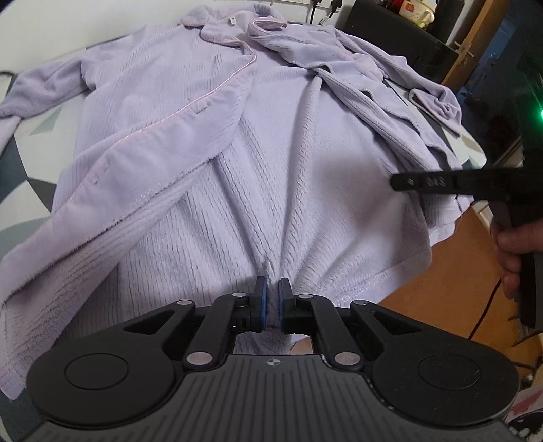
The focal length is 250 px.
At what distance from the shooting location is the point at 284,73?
295 mm

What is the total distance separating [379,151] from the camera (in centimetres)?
26.1

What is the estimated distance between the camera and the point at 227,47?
1.034ft

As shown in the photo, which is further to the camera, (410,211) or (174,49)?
(174,49)

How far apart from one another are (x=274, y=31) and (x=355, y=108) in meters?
0.273

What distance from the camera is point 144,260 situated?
14.8 centimetres

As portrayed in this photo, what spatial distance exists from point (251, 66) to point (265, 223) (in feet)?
0.759

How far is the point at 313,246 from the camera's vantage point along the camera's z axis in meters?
0.166

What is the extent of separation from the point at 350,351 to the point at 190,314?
0.060m

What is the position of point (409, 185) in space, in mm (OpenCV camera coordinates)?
(126, -37, 209)

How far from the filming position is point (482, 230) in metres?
1.308

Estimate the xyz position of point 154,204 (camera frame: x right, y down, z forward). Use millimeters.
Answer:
(-76, -13, 151)

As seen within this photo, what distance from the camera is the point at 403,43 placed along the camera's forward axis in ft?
1.585

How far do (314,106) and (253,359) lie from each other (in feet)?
0.878

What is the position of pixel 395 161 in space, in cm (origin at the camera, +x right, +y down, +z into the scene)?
(14.2, -7.4, 26.3)

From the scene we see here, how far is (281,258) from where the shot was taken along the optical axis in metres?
0.157

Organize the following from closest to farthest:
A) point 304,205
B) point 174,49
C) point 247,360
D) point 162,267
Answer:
point 247,360
point 162,267
point 304,205
point 174,49

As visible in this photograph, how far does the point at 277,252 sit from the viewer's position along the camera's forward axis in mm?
158

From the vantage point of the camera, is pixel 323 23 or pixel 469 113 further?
pixel 469 113

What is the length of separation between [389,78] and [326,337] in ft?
1.825

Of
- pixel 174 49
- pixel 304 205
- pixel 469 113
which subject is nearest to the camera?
pixel 304 205

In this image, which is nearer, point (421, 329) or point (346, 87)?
point (421, 329)

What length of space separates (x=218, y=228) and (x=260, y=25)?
43.9cm
